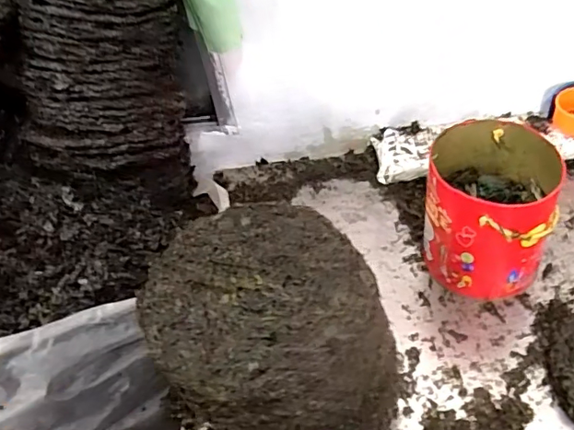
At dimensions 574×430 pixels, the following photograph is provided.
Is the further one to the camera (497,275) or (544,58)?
(544,58)

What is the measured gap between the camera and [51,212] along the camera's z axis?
69.1 centimetres

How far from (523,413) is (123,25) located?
666mm

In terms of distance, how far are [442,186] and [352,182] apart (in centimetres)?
28.9

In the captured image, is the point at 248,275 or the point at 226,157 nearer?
the point at 248,275

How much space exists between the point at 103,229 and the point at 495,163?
0.542 m

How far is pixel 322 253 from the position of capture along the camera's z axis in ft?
1.632

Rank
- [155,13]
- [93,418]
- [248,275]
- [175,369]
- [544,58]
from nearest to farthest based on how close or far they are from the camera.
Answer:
[175,369] → [248,275] → [93,418] → [155,13] → [544,58]

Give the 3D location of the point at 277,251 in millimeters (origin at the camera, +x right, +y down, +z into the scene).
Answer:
(-7, 35, 509)

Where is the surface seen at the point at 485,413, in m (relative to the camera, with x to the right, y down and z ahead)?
(0.232, 0.232, 0.614)

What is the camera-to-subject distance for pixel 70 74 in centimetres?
68.2

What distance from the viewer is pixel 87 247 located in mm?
681

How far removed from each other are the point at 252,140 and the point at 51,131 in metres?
0.362

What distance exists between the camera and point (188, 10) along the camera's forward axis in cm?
77.2

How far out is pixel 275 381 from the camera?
41.4cm

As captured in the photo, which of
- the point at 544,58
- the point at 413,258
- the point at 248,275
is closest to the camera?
the point at 248,275

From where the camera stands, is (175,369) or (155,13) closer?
(175,369)

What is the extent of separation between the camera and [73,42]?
2.207ft

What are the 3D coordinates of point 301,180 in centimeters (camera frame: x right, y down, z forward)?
(2.9, -6.1, 95.4)

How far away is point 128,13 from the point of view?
671mm

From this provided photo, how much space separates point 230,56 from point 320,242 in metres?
0.429

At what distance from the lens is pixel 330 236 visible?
0.514 meters

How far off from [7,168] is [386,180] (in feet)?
1.880
